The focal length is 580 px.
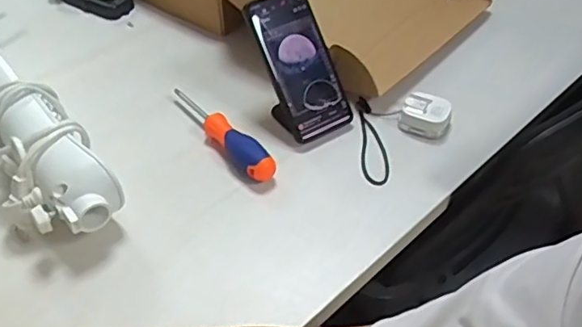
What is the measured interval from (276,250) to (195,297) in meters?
0.088

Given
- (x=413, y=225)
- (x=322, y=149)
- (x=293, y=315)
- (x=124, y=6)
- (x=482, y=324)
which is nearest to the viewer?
(x=482, y=324)

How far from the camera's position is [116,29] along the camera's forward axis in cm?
83.9

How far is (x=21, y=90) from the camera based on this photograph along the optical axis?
0.583 m

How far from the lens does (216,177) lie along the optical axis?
621mm

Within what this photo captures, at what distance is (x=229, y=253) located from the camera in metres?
0.554

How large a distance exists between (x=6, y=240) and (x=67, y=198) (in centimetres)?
9.5

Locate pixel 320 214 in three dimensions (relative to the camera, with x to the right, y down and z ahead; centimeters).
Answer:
(3.0, 5.1, 58.7)

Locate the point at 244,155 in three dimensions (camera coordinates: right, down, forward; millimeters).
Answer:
(-49, -9, 618)

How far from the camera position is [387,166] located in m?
0.612

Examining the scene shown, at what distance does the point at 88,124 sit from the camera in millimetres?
705

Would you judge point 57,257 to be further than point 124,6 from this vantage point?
No

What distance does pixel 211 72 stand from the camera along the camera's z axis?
74.1cm

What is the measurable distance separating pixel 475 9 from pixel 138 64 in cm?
49.7

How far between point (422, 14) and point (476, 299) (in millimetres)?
669

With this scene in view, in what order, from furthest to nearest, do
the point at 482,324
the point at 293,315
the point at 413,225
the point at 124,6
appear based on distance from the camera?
the point at 124,6
the point at 413,225
the point at 293,315
the point at 482,324

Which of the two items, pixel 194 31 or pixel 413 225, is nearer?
pixel 413 225

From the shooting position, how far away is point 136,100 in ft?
2.415

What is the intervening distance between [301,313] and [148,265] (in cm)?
15.1

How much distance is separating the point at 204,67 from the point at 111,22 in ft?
0.662

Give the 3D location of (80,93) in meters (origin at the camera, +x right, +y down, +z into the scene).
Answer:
(-0.271, -0.090, 0.752)

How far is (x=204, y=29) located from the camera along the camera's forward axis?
0.825 metres

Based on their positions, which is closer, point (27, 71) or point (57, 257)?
point (57, 257)
